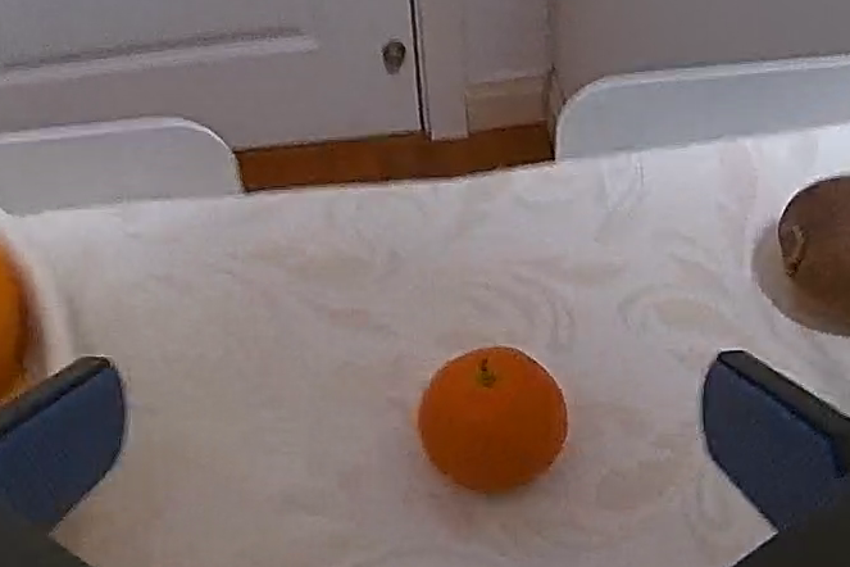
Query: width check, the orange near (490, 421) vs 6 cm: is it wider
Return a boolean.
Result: False
